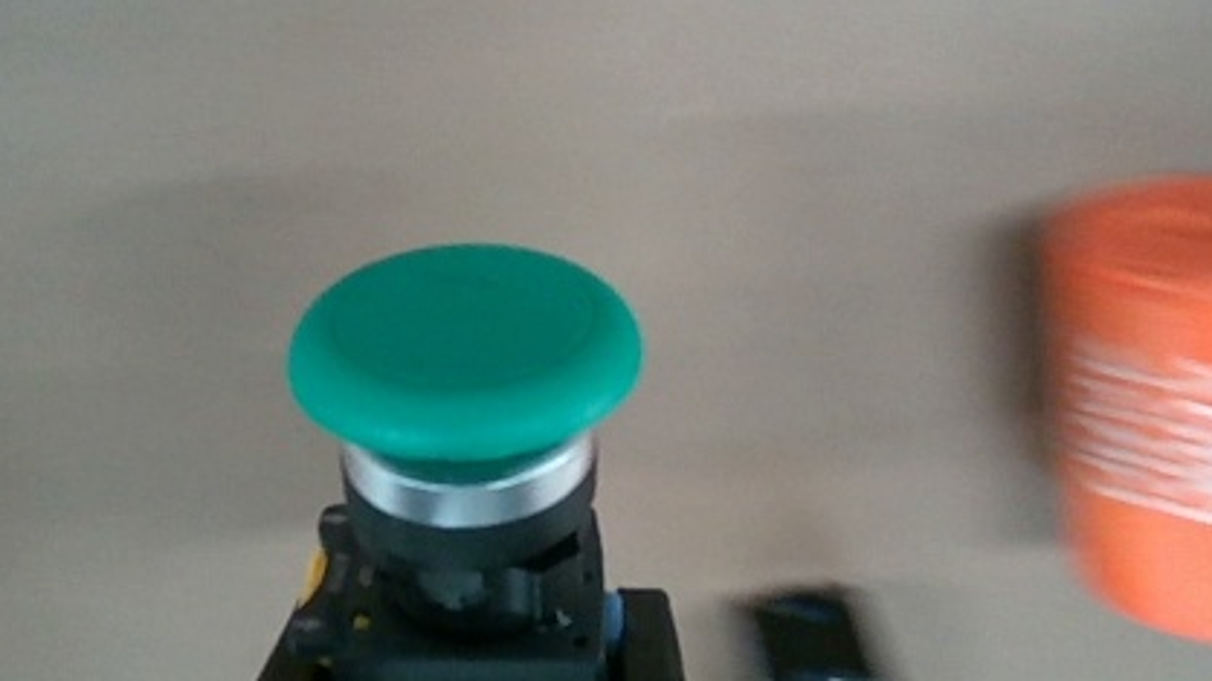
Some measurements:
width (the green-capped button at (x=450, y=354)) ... 0.04 m
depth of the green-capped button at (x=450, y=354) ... 0.12 m
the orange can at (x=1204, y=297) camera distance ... 0.19 m
